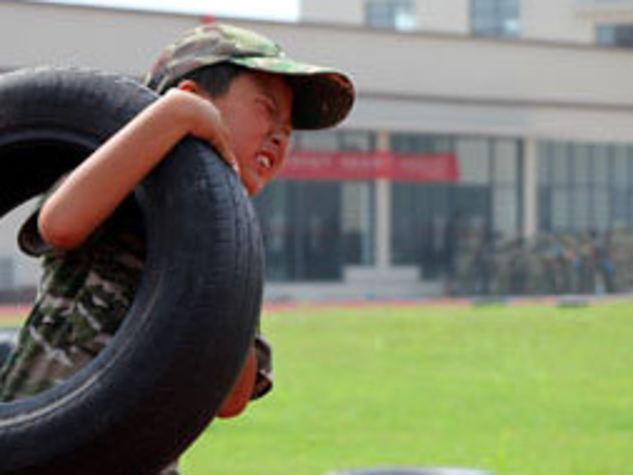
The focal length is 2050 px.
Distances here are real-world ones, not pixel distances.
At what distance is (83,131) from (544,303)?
39.6m

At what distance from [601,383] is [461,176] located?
32845 mm

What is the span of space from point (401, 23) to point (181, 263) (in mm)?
64648

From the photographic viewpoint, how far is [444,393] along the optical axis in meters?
22.4

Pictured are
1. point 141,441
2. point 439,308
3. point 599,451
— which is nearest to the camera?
point 141,441

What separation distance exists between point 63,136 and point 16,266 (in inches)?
1649

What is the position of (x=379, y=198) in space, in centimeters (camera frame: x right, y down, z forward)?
(164, -102, 5407)

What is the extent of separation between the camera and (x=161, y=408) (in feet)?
11.9

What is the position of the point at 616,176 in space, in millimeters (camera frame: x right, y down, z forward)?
(8759, -1782, 60421)

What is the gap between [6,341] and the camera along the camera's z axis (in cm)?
936

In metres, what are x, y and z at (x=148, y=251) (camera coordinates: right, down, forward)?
(-0.30, 0.02, 3.71)

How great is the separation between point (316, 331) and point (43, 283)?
29.0m

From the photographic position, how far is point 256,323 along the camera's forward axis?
12.4 ft

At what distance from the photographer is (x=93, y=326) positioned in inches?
150

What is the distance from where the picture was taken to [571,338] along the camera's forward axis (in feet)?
101

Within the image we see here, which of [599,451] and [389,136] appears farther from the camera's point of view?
[389,136]

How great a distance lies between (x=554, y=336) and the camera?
103 ft

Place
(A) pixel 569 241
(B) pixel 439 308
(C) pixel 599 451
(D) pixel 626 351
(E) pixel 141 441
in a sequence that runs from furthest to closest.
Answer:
(A) pixel 569 241
(B) pixel 439 308
(D) pixel 626 351
(C) pixel 599 451
(E) pixel 141 441

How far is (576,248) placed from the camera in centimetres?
5306

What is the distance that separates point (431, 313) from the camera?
38013 millimetres

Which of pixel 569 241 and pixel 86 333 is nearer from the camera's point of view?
pixel 86 333

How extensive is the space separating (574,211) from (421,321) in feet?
81.0

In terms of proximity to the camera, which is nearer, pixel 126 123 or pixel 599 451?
pixel 126 123
